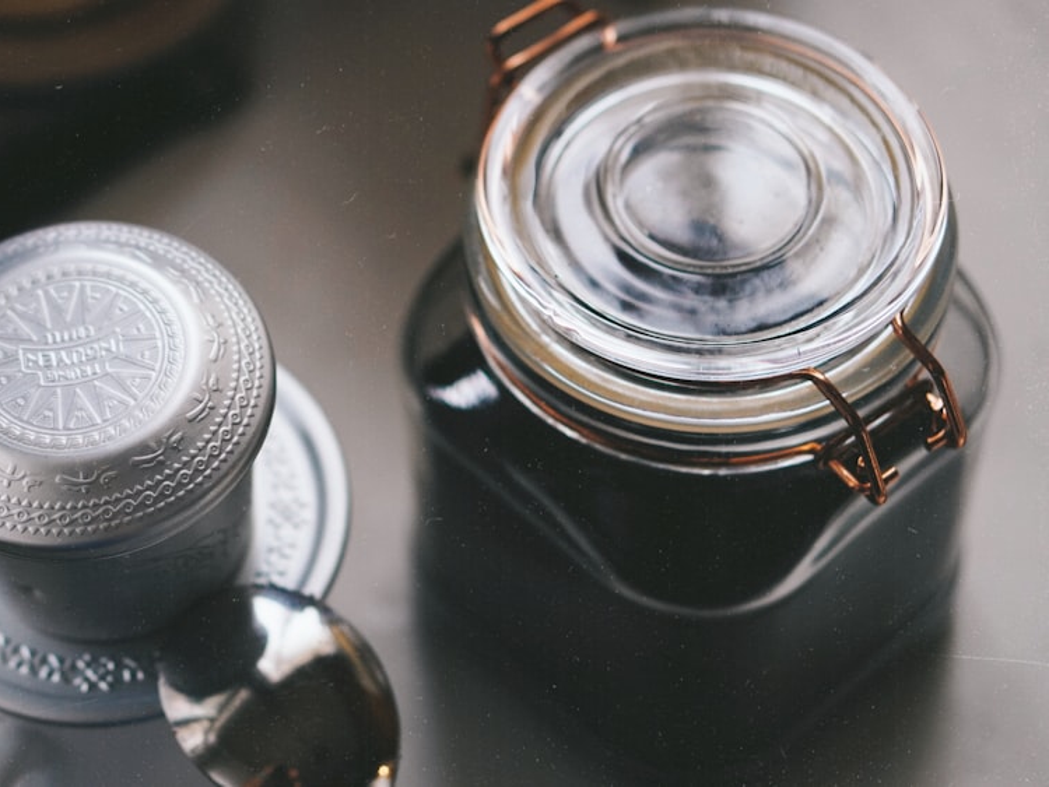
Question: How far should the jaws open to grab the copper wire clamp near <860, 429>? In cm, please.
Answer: 2.8 cm

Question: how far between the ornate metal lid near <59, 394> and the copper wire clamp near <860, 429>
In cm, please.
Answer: I'd say 14.6 cm.

